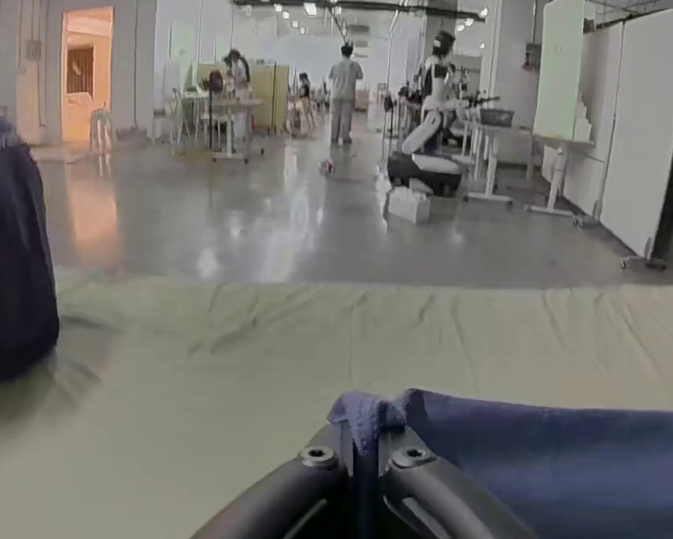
Q: How far back from the lens is the spot at (x=244, y=422) in m?
A: 0.52 metres
Q: How far is the spot at (x=431, y=168) from the spot at (x=644, y=114) in m?
A: 1.69 metres
Q: What's the camera's distance to the spot at (x=509, y=379) in m?
A: 0.60 metres
